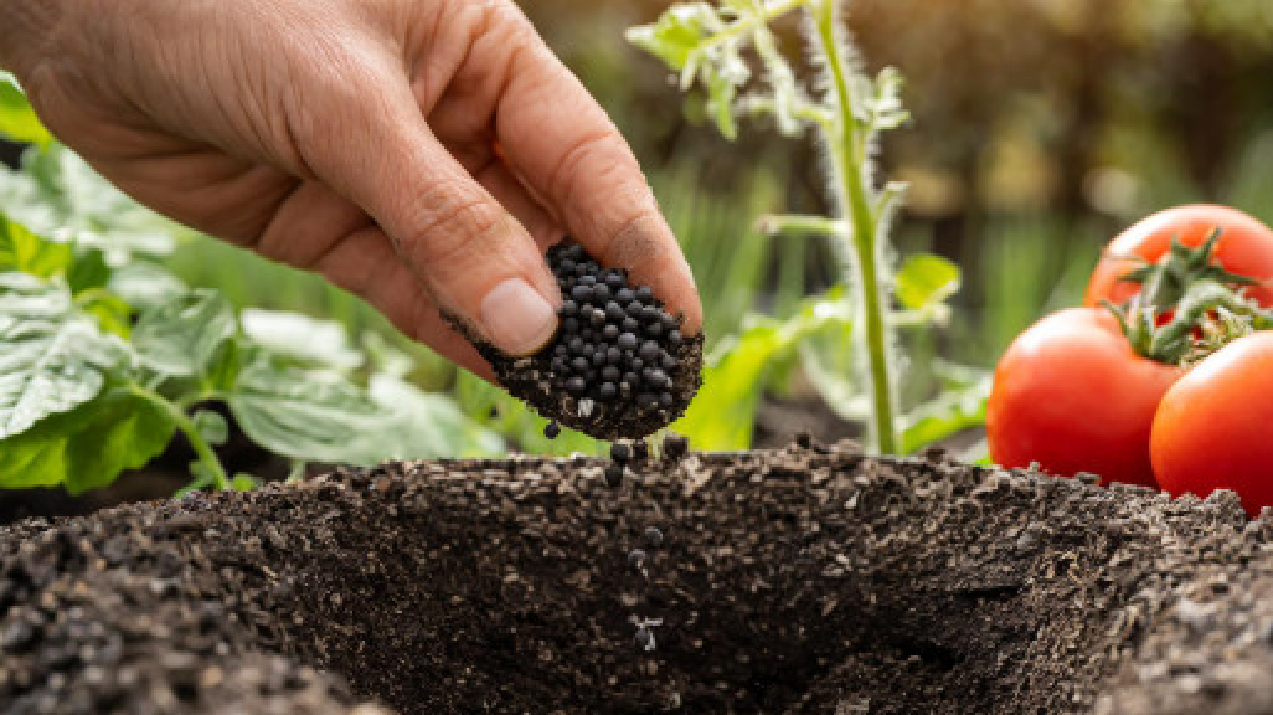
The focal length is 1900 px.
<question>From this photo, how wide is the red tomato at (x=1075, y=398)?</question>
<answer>~2.5 inches</answer>
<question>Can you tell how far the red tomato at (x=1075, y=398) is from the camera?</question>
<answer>~27.8 inches</answer>
